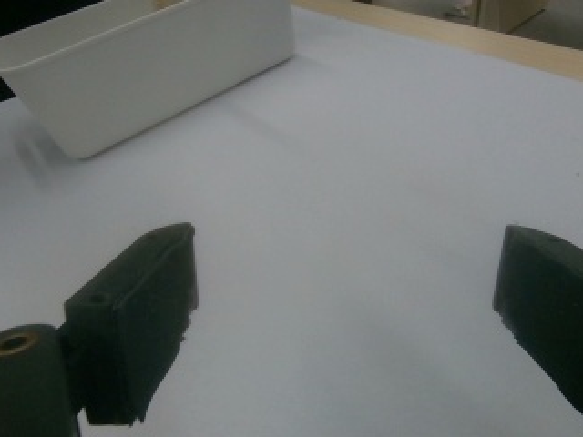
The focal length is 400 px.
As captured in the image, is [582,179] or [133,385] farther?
[582,179]

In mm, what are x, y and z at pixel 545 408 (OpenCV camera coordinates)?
(111, 83, 166)

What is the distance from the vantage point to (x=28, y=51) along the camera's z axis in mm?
372

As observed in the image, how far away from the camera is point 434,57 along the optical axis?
39.5cm

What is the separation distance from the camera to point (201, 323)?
0.231 metres

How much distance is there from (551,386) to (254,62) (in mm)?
378

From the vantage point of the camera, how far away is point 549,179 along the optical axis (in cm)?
25.6

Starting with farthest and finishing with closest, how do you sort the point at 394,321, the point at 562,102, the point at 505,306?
the point at 562,102 > the point at 394,321 > the point at 505,306

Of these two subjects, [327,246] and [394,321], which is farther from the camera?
[327,246]

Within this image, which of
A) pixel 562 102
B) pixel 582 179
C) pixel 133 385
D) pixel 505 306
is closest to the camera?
pixel 133 385

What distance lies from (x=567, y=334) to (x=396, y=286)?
0.152 metres

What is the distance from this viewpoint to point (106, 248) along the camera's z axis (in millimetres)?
289

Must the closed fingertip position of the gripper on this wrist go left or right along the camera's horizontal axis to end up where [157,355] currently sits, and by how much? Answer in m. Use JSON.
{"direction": "left", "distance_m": 0.039}

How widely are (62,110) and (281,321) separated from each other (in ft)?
0.865

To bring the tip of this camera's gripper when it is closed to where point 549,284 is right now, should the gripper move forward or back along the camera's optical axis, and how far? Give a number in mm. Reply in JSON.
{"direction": "back", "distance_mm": 35}

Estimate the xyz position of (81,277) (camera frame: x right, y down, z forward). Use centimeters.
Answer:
(-14.2, 4.0, 27.4)

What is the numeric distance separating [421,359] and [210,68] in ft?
1.079

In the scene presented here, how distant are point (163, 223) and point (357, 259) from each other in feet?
0.486

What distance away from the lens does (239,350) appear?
215 mm

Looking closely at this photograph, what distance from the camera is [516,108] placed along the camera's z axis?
0.314 meters

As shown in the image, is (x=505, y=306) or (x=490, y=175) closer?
(x=505, y=306)

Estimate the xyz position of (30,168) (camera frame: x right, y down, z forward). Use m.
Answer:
(-0.245, -0.047, 0.381)

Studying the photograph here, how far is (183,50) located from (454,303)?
12.46 inches

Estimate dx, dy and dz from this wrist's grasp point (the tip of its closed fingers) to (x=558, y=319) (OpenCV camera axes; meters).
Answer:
(0.038, 0.013, -0.037)

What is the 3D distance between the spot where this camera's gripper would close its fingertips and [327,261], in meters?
0.135

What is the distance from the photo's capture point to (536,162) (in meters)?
0.269

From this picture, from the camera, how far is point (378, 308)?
21.6cm
